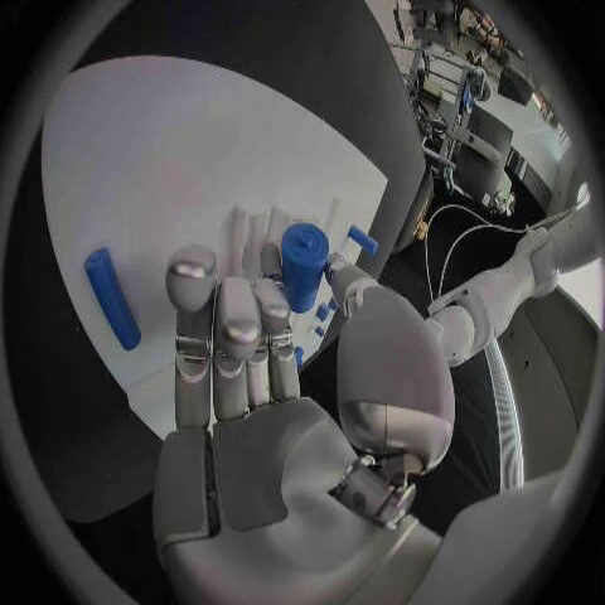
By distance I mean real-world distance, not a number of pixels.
point-to-point distance the point at 148,358–the point at 163,304: 46 mm.
more distant: the point at 349,230 or the point at 219,182: The point at 349,230.
the point at 163,304 z-depth: 96 mm.
front-most of the point at 388,155, the point at 165,343: The point at 165,343.
distance from the point at 169,380 to the point at 165,343: 43 mm.
viewer distance to the point at 148,358: 103 mm.
